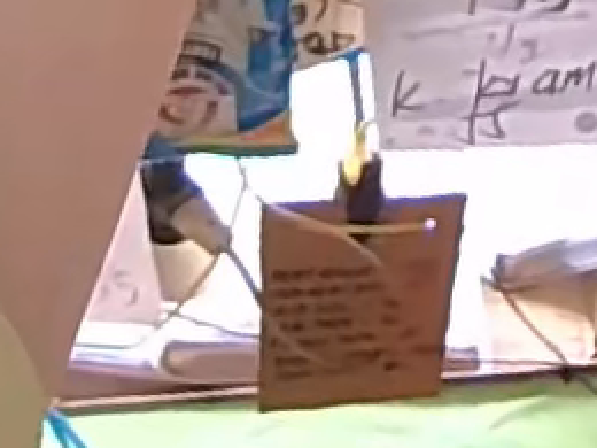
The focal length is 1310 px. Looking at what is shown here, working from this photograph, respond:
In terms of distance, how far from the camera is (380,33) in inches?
20.41

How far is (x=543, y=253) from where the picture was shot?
5.400ft

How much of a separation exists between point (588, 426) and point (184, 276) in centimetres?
57.7

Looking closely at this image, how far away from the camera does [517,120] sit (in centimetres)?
55.2

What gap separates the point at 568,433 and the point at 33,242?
1.226 meters

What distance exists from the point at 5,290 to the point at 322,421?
1249mm

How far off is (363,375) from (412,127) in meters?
0.468

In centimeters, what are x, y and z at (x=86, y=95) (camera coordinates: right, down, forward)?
(-2.6, -1.6, 16.6)

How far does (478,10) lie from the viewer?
0.512 m

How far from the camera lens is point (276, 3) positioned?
477 millimetres

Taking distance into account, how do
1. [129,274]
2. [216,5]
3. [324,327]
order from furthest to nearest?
[324,327]
[129,274]
[216,5]

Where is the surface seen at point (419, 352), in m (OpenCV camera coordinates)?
(0.089, 0.095, 0.963)

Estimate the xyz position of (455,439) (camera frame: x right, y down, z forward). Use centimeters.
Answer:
(16.5, 22.7, 136.3)

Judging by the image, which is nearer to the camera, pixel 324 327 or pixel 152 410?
pixel 324 327

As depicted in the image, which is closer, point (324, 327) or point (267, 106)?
point (267, 106)

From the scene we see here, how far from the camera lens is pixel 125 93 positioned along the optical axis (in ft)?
0.569

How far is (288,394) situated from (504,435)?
1.416 ft

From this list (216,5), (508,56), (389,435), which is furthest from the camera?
(389,435)

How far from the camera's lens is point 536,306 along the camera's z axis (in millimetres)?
1635

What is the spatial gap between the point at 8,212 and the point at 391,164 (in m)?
1.415

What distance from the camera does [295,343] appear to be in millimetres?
959

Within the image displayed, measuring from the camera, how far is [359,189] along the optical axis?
885 mm
